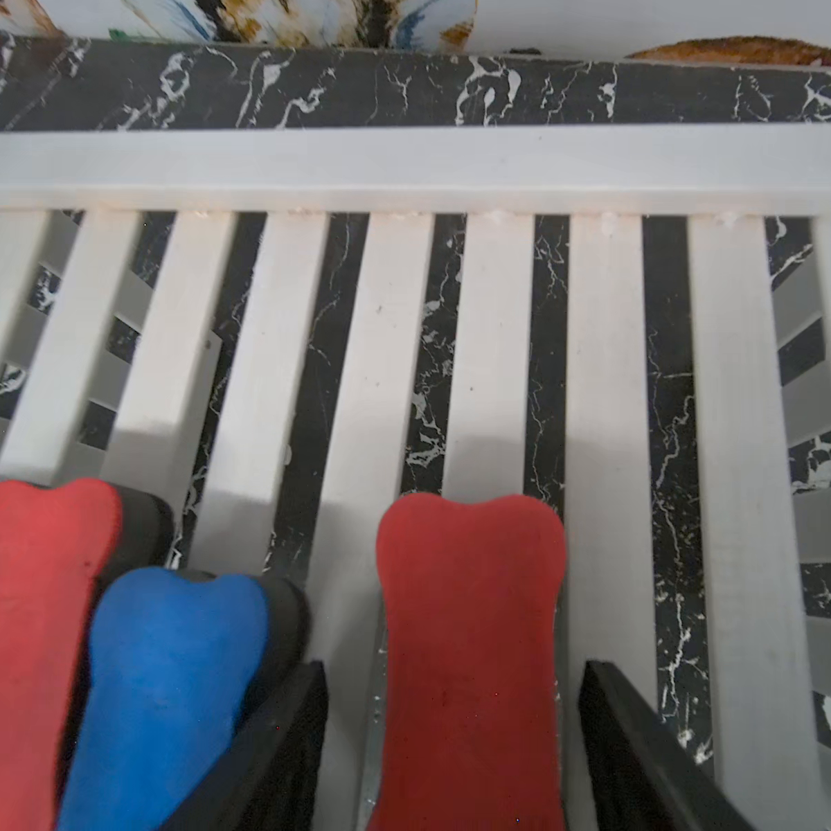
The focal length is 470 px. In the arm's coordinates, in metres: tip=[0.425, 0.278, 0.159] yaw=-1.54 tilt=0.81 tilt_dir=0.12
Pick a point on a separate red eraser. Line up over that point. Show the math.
Separate red eraser: pixel (491, 699)
Going straight down, the gripper lands at: (457, 686)
Gap right in the image: about 0.007 m
Gap up in the image: about 0.001 m
Image right, in the arm's axes = (cos(yaw), sin(yaw)) = (cos(-1.54), sin(-1.54)) = (0.031, -1.000)
Image up, in the arm's axes = (-sin(yaw), cos(yaw)) = (1.000, 0.031)
Move = gap right * image right + gap up * image up = 0.007 * (0.031, -1.000) + 0.001 * (1.000, 0.031) = (0.001, -0.007) m
Target = tip + move = (0.425, 0.278) + (0.001, -0.007) = (0.426, 0.271) m
Distance to move = sqrt(0.001^2 + (-0.007)^2) = 0.007 m
Lined up to begin with (within 0.02 m)? 0.007 < 0.02, so yes
